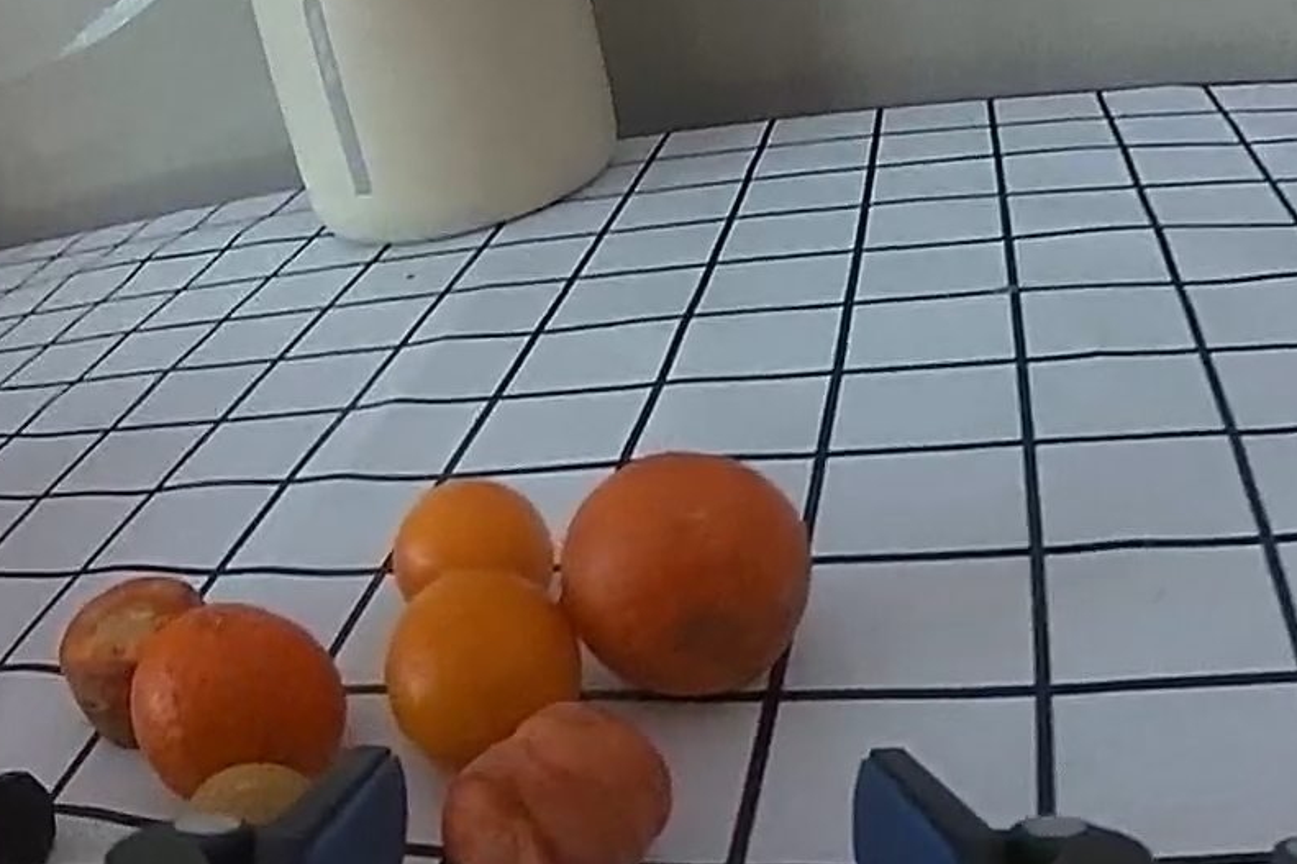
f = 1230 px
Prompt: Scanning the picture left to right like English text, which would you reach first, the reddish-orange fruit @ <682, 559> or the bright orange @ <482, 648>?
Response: The bright orange.

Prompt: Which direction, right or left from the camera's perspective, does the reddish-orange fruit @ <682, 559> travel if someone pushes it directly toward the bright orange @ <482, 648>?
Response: Left.

